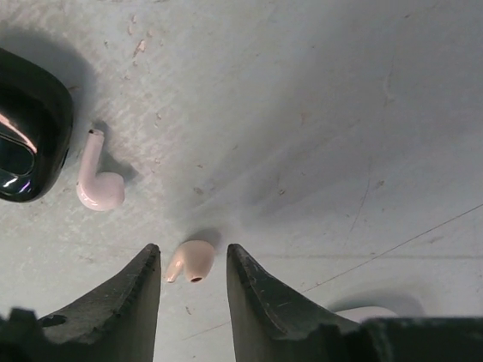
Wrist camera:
Query: How long is a straight line from the fingertips to the beige earbud seen at (x=191, y=261), in m? No need to be exact.
Result: Something like 0.01m.
